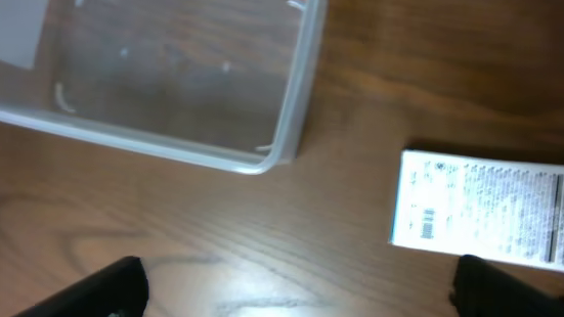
As the crow flies, the box at (502, 213) to the container at (154, 71) is 342 millimetres.
From the viewpoint of this photo, the container at (154, 71) is 349 millimetres away.
The estimated depth of the surface at (93, 69) from the camera is 368 millimetres.
